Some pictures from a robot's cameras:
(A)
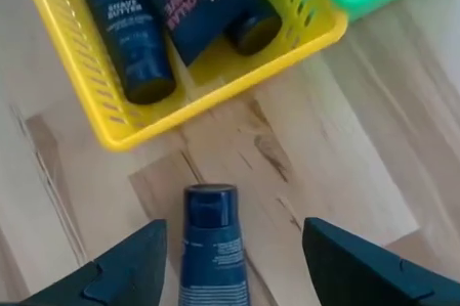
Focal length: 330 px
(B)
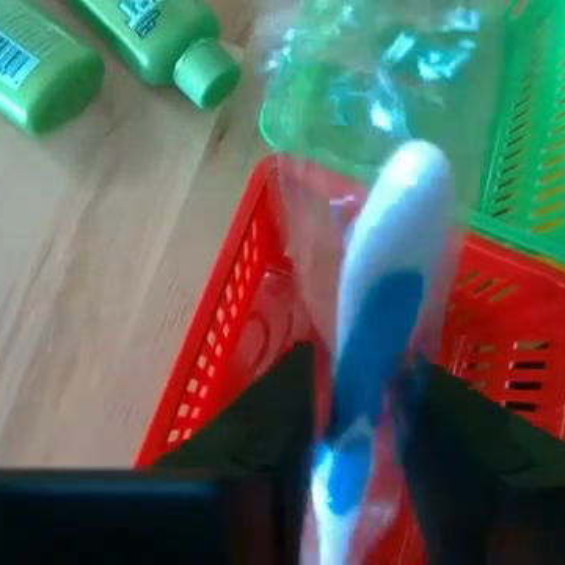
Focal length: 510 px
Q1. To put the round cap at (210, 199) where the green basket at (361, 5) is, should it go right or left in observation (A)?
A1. Right

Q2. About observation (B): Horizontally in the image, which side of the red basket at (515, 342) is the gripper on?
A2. Left

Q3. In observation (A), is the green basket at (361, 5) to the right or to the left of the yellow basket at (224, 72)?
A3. Right

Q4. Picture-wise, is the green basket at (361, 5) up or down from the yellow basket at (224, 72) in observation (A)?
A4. Up

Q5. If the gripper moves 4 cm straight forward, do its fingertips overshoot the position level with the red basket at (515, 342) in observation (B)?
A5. No

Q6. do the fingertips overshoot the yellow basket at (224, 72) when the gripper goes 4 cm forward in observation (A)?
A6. No

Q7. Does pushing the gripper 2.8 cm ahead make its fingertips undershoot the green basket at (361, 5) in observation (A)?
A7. Yes

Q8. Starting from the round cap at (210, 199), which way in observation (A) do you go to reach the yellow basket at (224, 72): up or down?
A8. Up

